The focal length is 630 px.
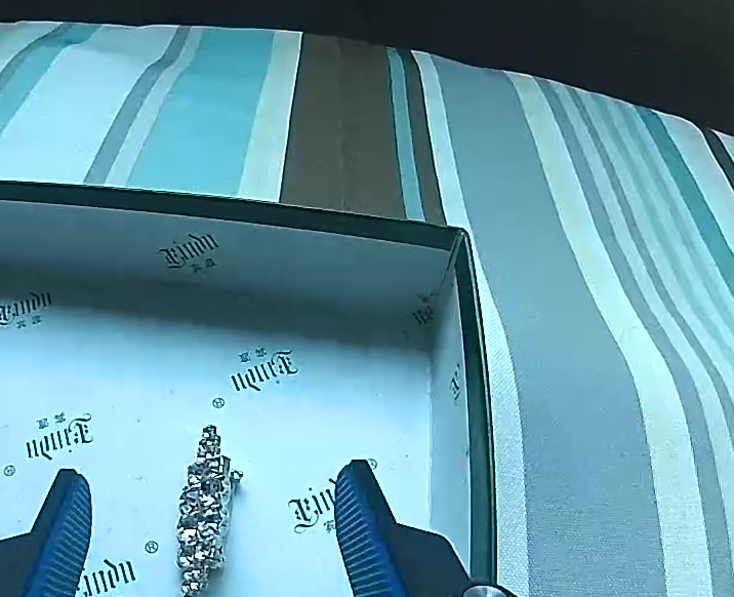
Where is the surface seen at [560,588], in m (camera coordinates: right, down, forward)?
(0.055, 0.073, 0.148)

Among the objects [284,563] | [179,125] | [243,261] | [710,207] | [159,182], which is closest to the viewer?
[284,563]

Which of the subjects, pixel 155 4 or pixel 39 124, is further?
pixel 155 4

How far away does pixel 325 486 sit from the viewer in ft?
0.504

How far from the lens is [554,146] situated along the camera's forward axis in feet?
1.015

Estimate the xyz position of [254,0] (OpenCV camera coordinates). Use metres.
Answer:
(-0.092, -0.280, 0.536)

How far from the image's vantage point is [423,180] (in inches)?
10.68

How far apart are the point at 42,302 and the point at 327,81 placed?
19.6 cm

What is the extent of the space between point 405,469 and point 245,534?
0.045 metres

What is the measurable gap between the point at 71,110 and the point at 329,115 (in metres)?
0.120

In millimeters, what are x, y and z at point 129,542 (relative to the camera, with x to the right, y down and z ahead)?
(-55, 59, 134)

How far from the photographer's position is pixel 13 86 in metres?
0.255

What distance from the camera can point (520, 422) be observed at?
0.181 meters

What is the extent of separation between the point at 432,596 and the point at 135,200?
132 millimetres

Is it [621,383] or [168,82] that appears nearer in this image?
[621,383]

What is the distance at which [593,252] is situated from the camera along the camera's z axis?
0.848ft

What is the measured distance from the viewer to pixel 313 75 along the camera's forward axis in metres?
0.313

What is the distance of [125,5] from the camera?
52.6 cm

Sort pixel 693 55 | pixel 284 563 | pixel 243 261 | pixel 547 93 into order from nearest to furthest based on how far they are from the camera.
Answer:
pixel 284 563 < pixel 243 261 < pixel 547 93 < pixel 693 55

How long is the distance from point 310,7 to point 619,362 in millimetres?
469

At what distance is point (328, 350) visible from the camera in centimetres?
18.1

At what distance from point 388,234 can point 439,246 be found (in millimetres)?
15

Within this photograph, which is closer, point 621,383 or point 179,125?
point 621,383
